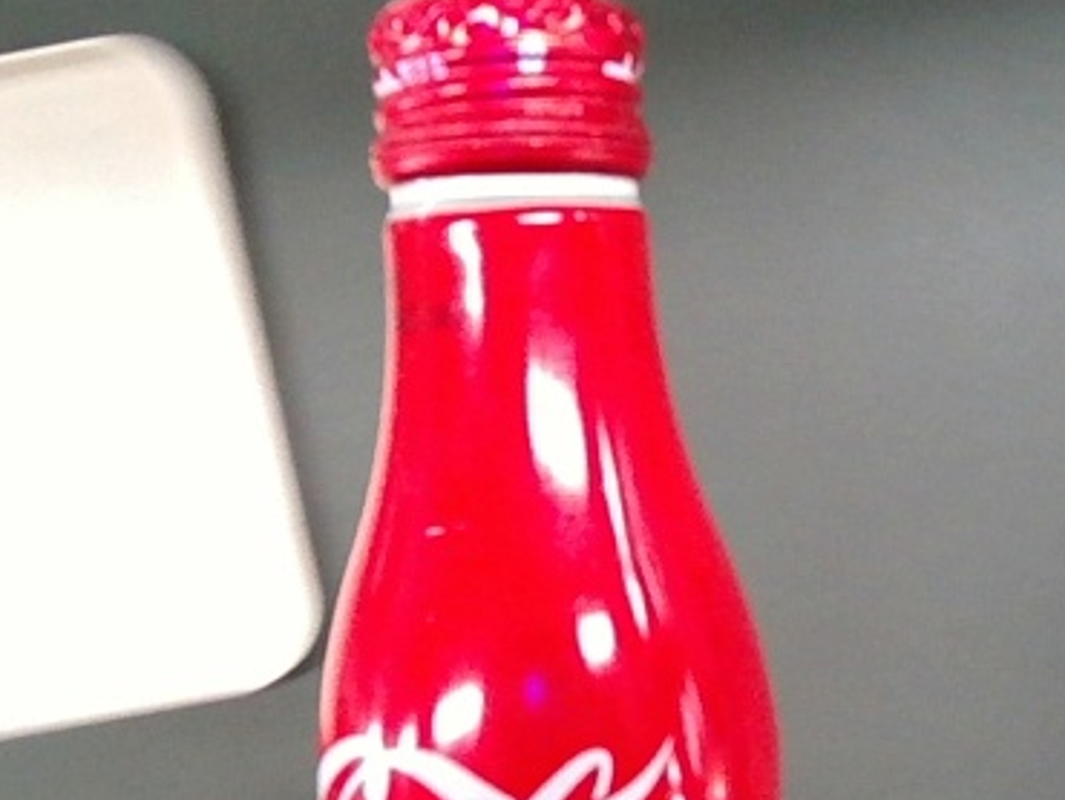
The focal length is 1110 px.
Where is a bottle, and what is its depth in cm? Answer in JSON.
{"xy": [554, 787], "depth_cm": 10.1}
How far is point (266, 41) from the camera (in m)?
0.44
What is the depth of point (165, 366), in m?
0.46
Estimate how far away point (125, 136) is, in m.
0.45
